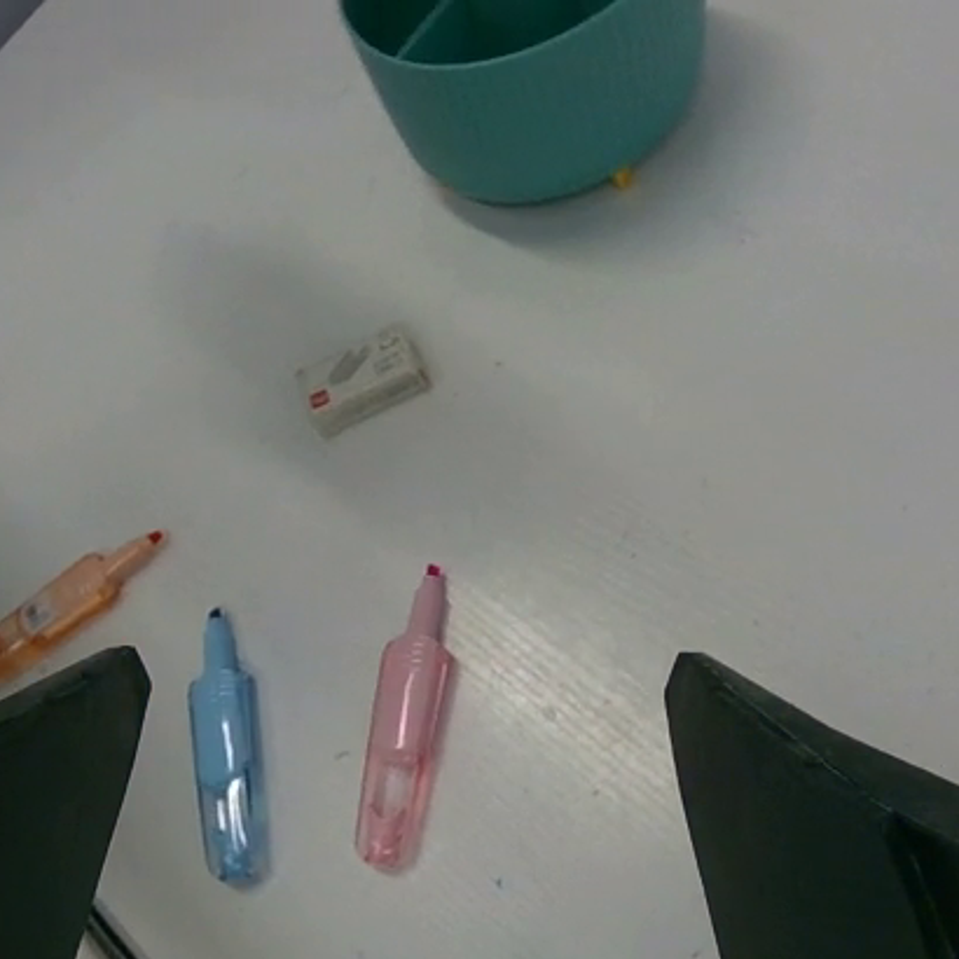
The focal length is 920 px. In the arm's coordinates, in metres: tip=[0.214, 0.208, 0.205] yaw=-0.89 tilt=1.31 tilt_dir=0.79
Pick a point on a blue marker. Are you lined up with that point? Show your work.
Blue marker: at (221, 700)
Where the gripper would land, going straight down: (620, 825)
Offset right in the picture ≈ -0.155 m
Offset up in the picture ≈ 0.053 m
Picture right, in the arm's axes = (cos(yaw), sin(yaw)) = (cos(-0.89), sin(-0.89)) = (0.629, -0.777)
Picture up, in the arm's axes = (-sin(yaw), cos(yaw)) = (0.777, 0.629)
Move = offset right × picture right + offset up × picture up = -0.155 × (0.629, -0.777) + 0.053 × (0.777, 0.629) = (-0.056, 0.154) m
New position = tip + move = (0.214, 0.208) + (-0.056, 0.154) = (0.158, 0.362) m
Length of the move = √((-0.056)² + 0.154²) = 0.164 m
Lined up (within 0.02 m)? 0.164 ≥ 0.02, so no
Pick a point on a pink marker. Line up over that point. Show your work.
Pink marker: at (412, 665)
Where the gripper would land, going straight down: (620, 825)
Offset right in the picture ≈ -0.072 m
Offset up in the picture ≈ 0.061 m
Picture right, in the arm's axes = (cos(yaw), sin(yaw)) = (cos(-0.89), sin(-0.89)) = (0.629, -0.777)
Picture up, in the arm's axes = (-sin(yaw), cos(yaw)) = (0.777, 0.629)
Move = offset right × picture right + offset up × picture up = -0.072 × (0.629, -0.777) + 0.061 × (0.777, 0.629) = (0.002, 0.094) m
New position = tip + move = (0.214, 0.208) + (0.002, 0.094) = (0.216, 0.302) m
Length of the move = √(0.002² + 0.094²) = 0.094 m
Lined up before the move (within 0.02 m)? 0.094 ≥ 0.02, so no
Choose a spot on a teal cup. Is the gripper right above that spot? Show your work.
Teal cup: at (522, 99)
Where the gripper would land, going straight down: (620, 825)
Offset right in the picture ≈ -0.003 m
Offset up in the picture ≈ 0.261 m
Picture right, in the arm's axes = (cos(yaw), sin(yaw)) = (cos(-0.89), sin(-0.89)) = (0.629, -0.777)
Picture up, in the arm's axes = (-sin(yaw), cos(yaw)) = (0.777, 0.629)
Move = offset right × picture right + offset up × picture up = -0.003 × (0.629, -0.777) + 0.261 × (0.777, 0.629) = (0.201, 0.167) m
New position = tip + move = (0.214, 0.208) + (0.201, 0.167) = (0.415, 0.375) m
Length of the move = √(0.201² + 0.167²) = 0.261 m
Lined up (within 0.02 m)? 0.261 ≥ 0.02, so no
